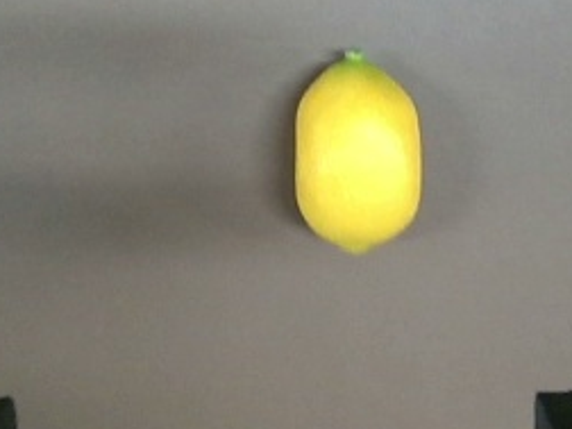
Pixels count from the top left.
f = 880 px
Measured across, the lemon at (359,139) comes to 54 mm.
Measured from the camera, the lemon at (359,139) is 381 mm away.
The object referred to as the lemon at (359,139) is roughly 92 mm long.
